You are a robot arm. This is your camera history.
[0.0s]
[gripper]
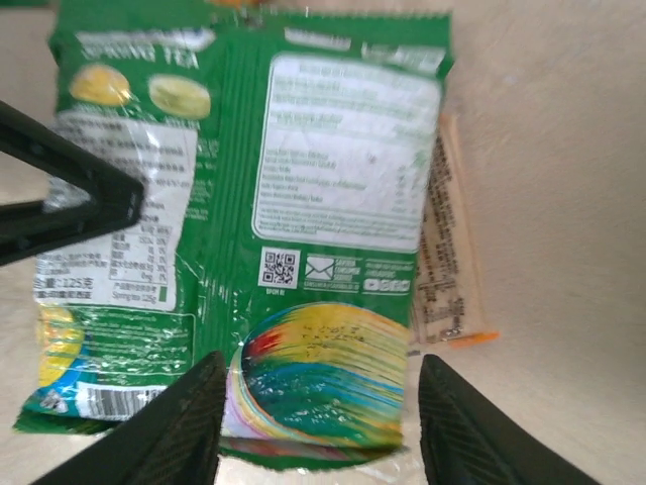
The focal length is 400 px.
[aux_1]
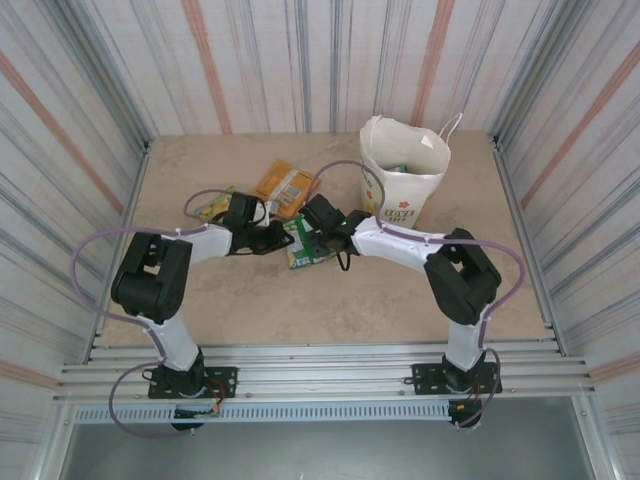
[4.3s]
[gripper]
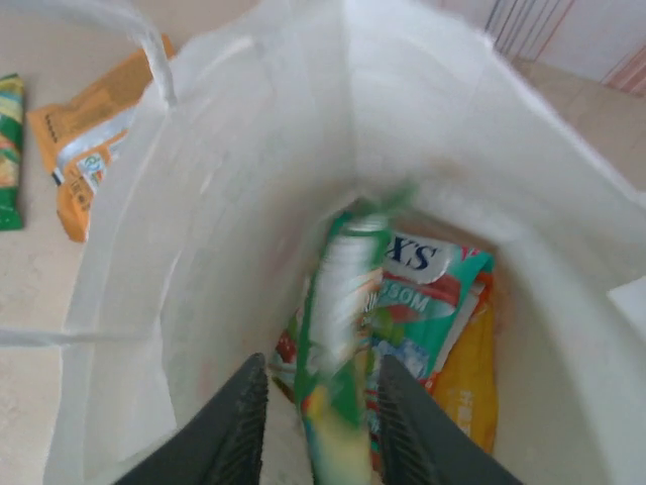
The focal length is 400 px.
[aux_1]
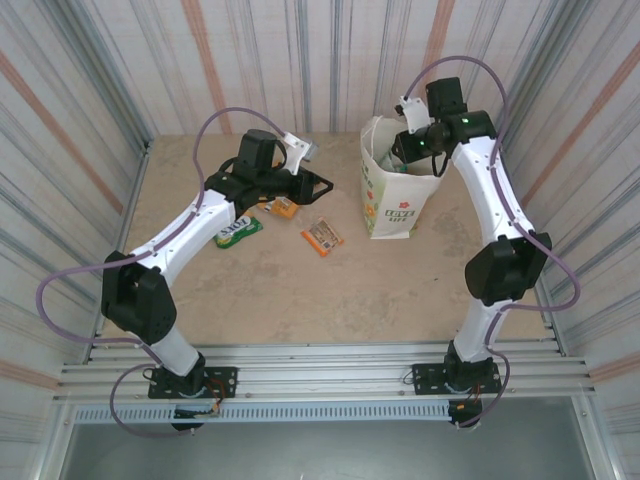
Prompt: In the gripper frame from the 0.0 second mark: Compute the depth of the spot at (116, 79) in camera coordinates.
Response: 4.7 in

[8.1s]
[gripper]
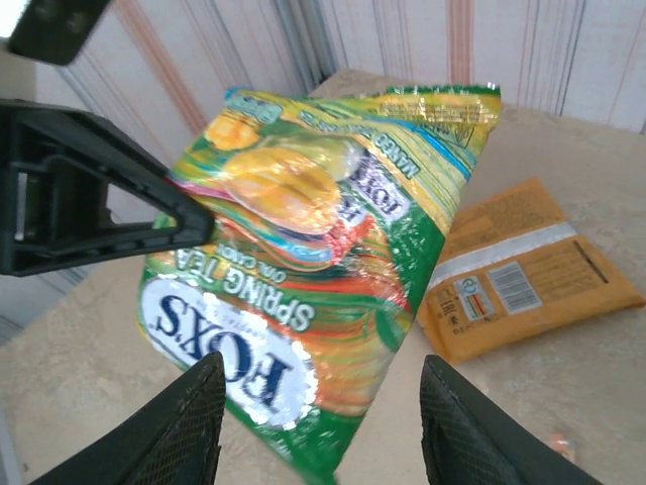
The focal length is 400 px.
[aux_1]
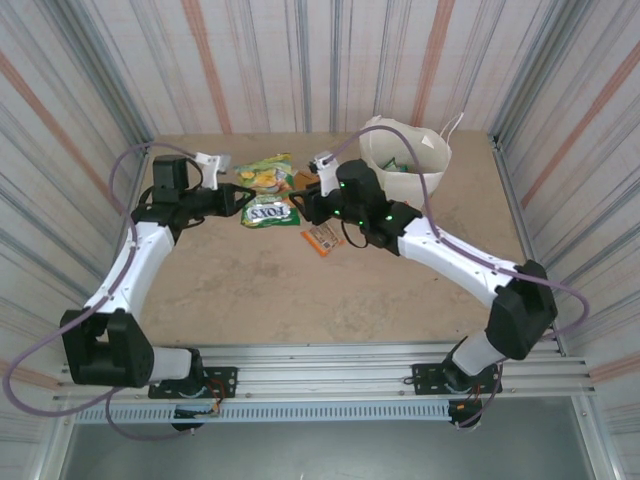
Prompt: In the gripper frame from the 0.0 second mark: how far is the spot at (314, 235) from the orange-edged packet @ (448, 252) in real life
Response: 2.2 in

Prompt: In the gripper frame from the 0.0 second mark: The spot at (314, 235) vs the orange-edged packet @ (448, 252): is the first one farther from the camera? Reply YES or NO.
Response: NO

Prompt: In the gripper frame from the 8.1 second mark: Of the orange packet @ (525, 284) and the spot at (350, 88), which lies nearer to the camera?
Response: the orange packet @ (525, 284)

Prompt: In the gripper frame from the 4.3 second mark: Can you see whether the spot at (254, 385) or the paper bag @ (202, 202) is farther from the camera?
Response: the paper bag @ (202, 202)

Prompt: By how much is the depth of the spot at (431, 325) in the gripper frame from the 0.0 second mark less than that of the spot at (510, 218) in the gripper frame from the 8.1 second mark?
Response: 9.1 in

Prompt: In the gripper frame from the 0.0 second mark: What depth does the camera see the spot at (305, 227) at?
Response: 5.0 in

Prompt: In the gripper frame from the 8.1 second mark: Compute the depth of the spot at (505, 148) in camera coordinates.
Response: 19.1 in

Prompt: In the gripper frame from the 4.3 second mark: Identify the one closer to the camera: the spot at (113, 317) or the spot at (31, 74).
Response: the spot at (113, 317)

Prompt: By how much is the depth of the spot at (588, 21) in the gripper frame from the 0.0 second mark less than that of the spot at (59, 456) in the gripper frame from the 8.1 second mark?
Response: 9.0 in

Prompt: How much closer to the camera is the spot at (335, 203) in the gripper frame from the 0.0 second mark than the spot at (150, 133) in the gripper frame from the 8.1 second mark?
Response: 18.7 in

